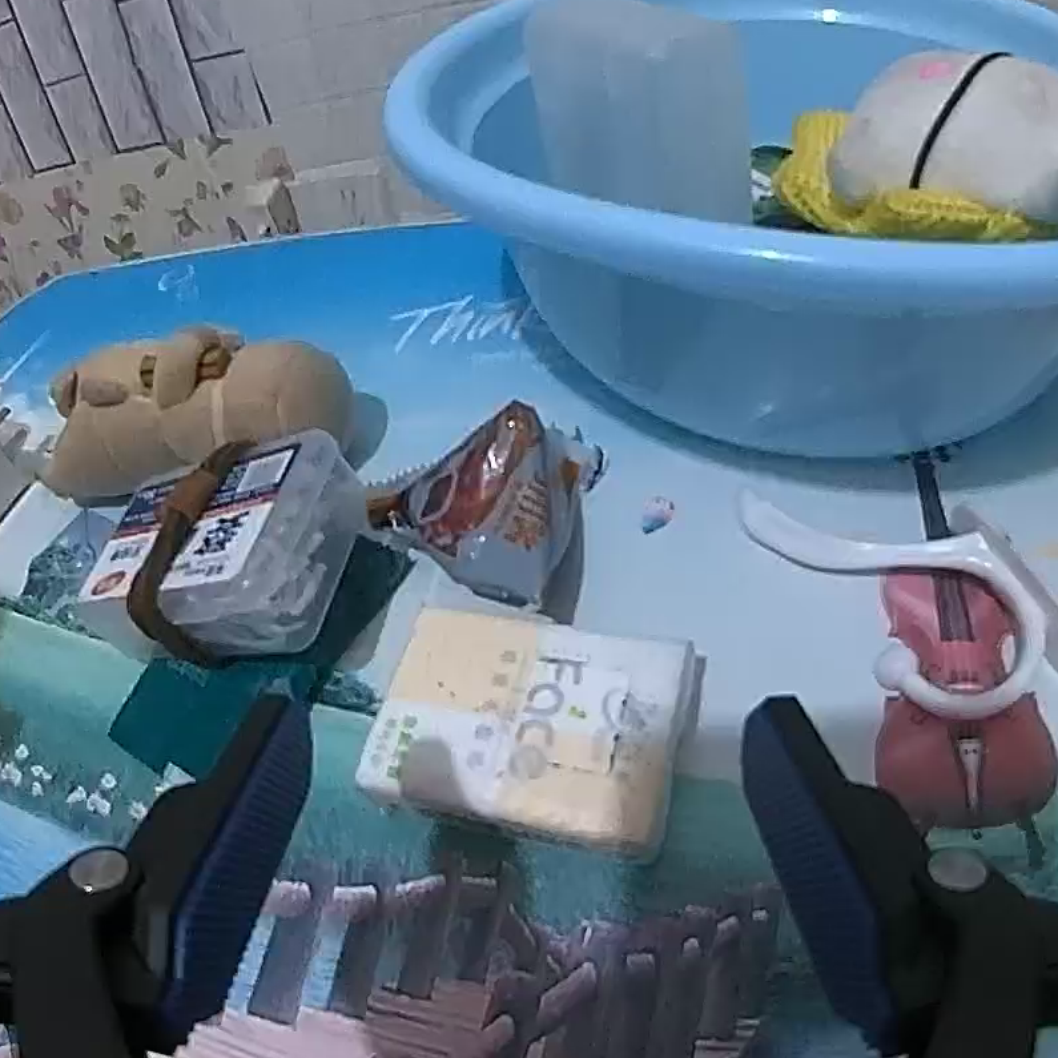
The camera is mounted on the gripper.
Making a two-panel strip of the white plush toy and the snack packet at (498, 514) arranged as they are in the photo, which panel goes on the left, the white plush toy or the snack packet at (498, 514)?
the snack packet
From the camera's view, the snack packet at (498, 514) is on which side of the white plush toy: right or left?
left
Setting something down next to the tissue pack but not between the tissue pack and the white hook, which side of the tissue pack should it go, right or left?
left
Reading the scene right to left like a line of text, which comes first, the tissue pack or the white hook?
the white hook
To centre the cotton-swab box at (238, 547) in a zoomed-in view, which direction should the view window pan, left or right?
left
